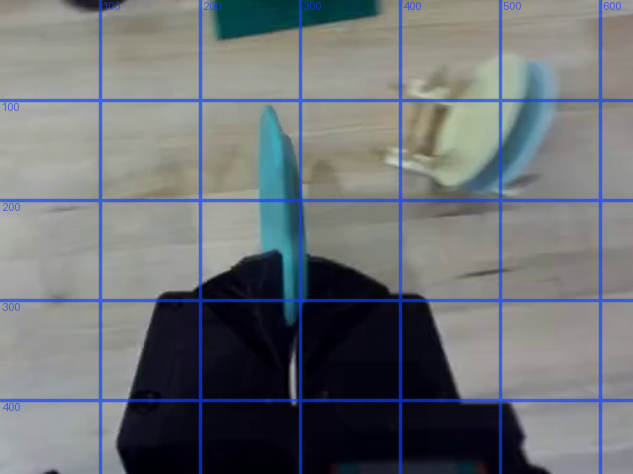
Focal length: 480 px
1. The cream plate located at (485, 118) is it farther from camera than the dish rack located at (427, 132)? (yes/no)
no
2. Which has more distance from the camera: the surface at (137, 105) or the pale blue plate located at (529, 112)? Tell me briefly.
Probably the surface at (137, 105).
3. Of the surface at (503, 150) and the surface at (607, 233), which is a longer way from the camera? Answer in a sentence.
I think the surface at (607, 233).
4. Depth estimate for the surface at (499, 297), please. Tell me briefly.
Depth: 47.5 cm.
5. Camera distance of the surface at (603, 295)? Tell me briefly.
Roughly 48.2 cm from the viewpoint.
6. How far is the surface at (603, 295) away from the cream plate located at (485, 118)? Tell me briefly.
Approximately 22.6 cm.
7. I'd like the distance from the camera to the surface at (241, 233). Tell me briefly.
Approximately 45.8 cm.
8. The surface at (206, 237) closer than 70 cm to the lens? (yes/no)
yes
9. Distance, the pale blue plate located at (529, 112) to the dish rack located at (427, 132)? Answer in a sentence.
My estimate is 11.2 cm.
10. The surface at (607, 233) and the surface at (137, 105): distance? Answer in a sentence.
It comes to 47.1 cm.
